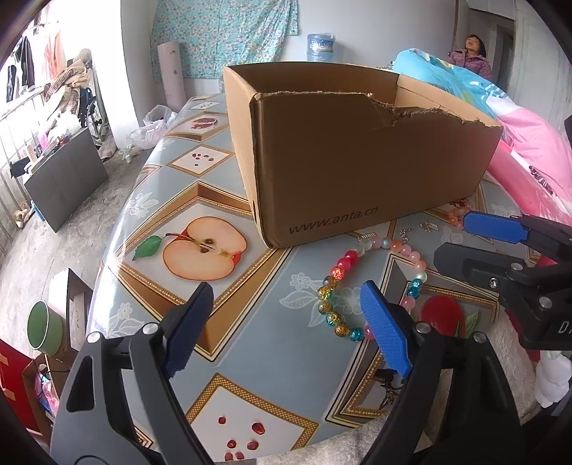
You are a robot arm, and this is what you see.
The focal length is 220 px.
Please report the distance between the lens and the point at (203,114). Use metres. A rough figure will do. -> About 0.40 metres.
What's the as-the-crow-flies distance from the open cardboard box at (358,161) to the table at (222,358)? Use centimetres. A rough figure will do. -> About 15 centimetres.
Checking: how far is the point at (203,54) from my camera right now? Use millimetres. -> About 1438 millimetres.
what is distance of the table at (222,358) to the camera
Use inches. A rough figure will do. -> About 4 inches.
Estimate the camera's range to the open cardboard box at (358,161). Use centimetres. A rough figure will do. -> About 13 centimetres.
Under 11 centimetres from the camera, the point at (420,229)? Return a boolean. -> False
